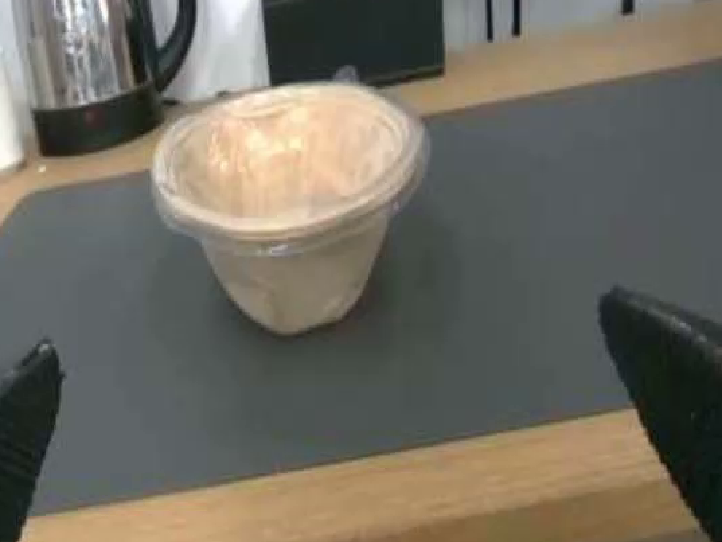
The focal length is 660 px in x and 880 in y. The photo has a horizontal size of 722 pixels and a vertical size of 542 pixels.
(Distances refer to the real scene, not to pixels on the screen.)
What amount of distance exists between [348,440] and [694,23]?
0.711 metres

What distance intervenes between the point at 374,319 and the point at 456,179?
174 mm

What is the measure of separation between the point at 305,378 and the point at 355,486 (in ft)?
0.229

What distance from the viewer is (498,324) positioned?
32.8cm

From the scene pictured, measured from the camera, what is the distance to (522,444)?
25.8 cm

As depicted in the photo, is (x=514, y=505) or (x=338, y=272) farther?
(x=338, y=272)

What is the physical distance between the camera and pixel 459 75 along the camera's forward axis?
750 mm

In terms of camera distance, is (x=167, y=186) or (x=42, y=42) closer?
(x=167, y=186)

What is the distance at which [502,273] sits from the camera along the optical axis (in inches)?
14.48

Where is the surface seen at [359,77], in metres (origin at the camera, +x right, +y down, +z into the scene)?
(-0.004, -0.162, 0.742)

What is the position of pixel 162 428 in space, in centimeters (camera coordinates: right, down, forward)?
(-9.0, 5.4, 28.7)

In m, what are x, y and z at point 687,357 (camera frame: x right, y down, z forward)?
(0.048, 0.010, 0.104)

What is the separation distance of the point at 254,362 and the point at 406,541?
0.400 ft

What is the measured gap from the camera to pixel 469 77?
0.742 m

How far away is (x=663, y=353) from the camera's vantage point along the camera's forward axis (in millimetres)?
110

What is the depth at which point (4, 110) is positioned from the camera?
652 mm

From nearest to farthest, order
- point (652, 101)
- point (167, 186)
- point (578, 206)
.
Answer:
1. point (167, 186)
2. point (578, 206)
3. point (652, 101)

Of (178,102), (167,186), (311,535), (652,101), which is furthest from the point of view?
(178,102)

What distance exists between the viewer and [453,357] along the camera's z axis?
31.1cm

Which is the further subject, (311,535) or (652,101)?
(652,101)

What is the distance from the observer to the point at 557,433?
26.0cm

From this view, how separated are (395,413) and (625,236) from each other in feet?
0.598

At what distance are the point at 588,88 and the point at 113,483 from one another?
52.6 centimetres
